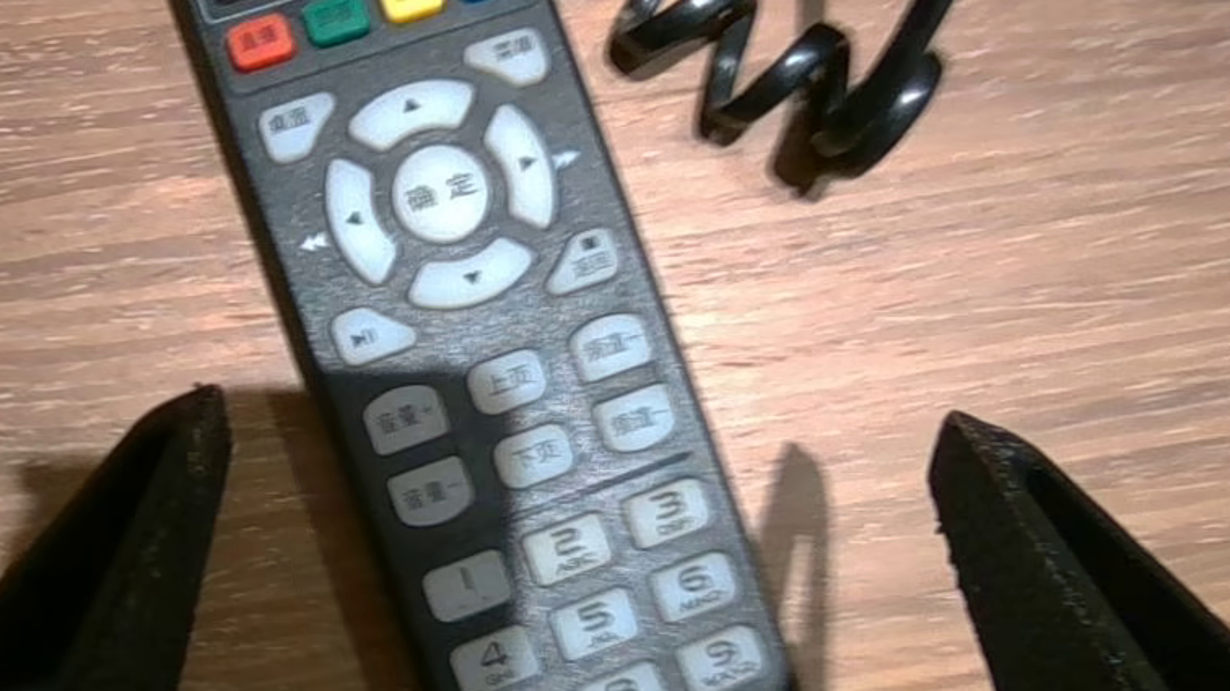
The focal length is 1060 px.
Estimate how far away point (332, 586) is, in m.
0.159
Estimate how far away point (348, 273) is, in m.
0.146
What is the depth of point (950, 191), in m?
0.174
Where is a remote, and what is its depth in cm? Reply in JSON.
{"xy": [379, 51], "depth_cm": 14.7}
